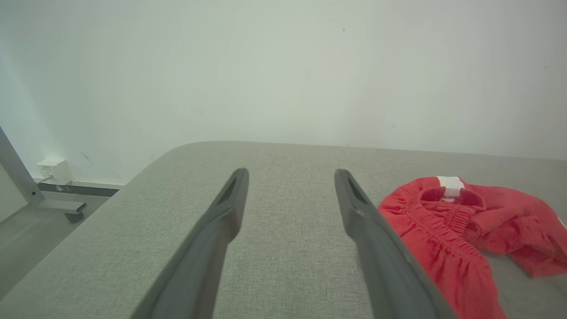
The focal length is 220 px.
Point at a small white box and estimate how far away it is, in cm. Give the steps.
Pixel: (53, 171)
Edges: (48, 157), (63, 185)
Apparent size = sqrt((63 - 48)^2 + (185 - 157)^2) = 32 px
Physical size ≈ 12.1 cm
Depth = focal length * physical size / apparent size = 220 * 12.1 / 32 = 83.2 cm
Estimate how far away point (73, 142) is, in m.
0.742
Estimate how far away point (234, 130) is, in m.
0.664
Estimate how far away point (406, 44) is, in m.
0.529
